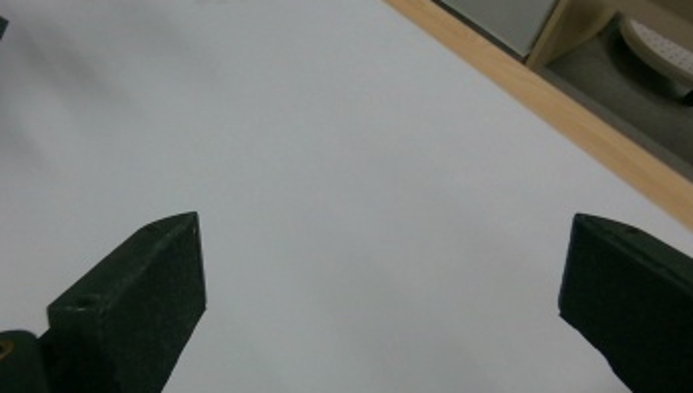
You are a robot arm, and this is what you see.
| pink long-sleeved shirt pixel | can't see any pink long-sleeved shirt |
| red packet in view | no |
